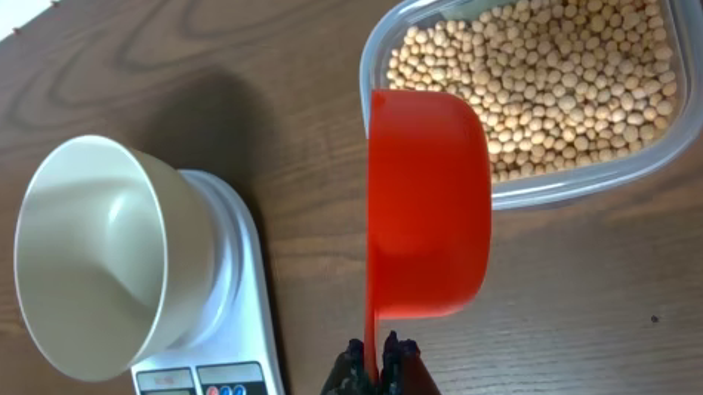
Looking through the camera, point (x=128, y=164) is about 35.5cm away.
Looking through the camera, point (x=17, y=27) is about 57.0cm away.
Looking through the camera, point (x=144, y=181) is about 38.4cm away.
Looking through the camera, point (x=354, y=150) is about 35.0cm away.
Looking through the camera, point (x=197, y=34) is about 43.2cm away.
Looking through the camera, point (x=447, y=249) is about 9.7cm away.
